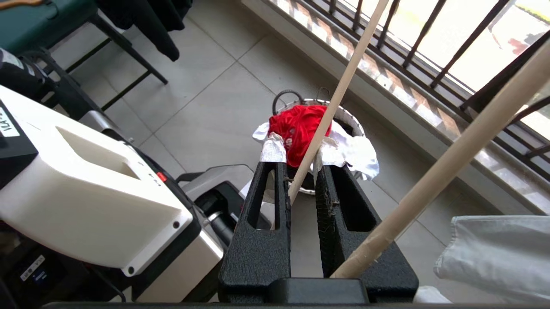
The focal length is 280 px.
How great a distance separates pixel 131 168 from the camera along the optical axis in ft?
1.486

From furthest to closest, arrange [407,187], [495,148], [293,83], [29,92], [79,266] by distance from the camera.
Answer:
[293,83], [407,187], [495,148], [29,92], [79,266]

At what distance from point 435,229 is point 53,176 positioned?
4.413ft

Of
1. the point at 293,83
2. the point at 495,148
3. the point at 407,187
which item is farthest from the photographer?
the point at 293,83

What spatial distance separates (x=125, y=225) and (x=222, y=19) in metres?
1.634

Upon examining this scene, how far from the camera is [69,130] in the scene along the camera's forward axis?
0.339m

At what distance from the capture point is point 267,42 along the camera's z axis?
1.608 metres

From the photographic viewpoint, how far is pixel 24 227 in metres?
0.262

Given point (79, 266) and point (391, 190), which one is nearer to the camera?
point (79, 266)

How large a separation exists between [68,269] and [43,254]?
5.6 cm

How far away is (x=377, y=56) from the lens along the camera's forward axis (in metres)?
1.136

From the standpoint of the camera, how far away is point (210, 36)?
1.696 metres

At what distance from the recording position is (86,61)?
1.799m

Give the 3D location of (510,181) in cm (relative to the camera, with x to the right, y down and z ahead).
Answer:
(80.5, 9.1, 95.9)

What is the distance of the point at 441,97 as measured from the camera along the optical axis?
1.024 m

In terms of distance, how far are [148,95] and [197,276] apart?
148.8cm

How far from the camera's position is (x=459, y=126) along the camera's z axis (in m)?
1.027

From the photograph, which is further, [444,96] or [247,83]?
[247,83]

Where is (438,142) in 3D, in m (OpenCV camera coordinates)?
(0.642, -0.052, 1.102)

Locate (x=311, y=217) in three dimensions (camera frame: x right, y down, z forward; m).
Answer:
(0.163, 0.285, 1.294)

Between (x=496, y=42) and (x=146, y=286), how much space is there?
3.513 feet

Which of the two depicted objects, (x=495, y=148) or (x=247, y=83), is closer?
(x=495, y=148)

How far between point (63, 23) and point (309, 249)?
1.334 m
